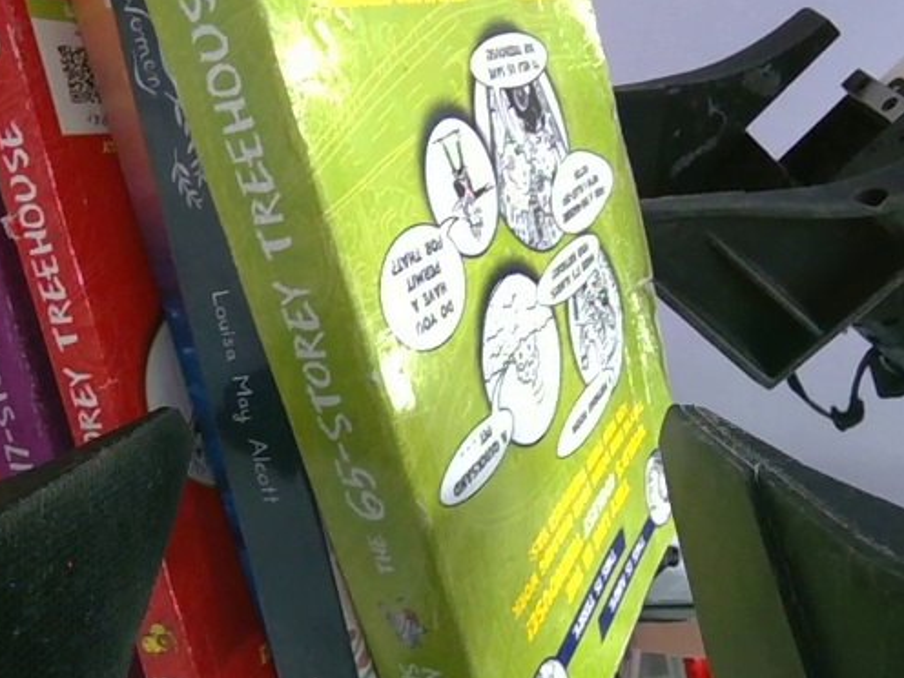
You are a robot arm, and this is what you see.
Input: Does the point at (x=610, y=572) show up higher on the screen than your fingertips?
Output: No
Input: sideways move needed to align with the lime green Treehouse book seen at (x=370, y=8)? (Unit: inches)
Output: Left 0.3 inches
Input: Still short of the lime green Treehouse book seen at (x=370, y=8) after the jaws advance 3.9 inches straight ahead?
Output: No
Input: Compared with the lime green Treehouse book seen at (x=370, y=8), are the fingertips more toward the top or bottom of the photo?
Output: Bottom
